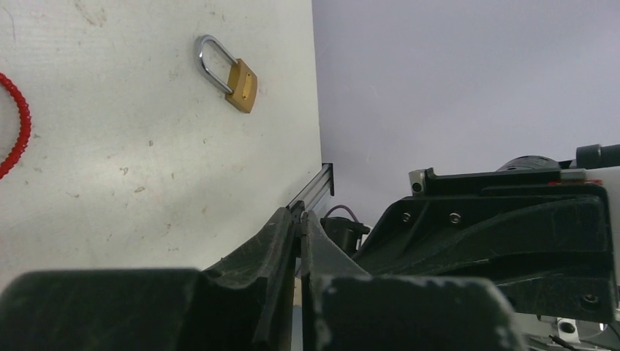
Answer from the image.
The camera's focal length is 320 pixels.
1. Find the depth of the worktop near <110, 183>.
262 millimeters.
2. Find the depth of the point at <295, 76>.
601 millimeters.
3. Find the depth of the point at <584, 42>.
576 millimeters.
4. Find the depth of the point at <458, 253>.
152 millimeters.
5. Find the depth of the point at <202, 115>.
364 millimeters.
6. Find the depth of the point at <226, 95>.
401 millimeters.
